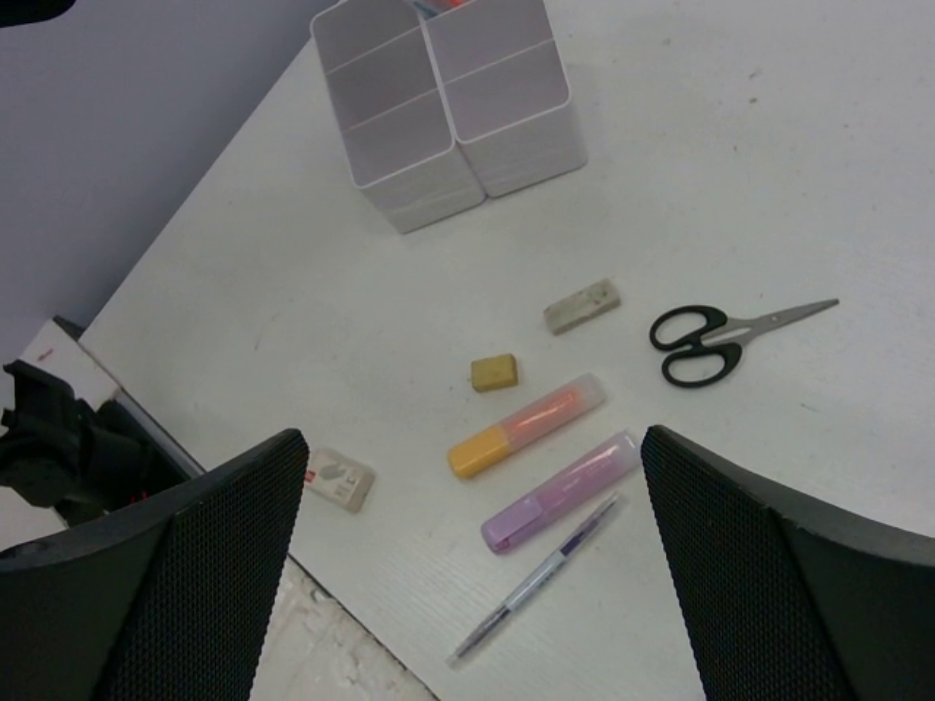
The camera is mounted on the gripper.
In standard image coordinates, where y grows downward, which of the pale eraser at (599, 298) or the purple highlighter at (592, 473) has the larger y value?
the purple highlighter
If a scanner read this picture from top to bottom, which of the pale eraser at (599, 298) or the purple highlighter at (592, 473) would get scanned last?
the purple highlighter
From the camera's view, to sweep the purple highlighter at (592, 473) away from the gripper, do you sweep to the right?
yes
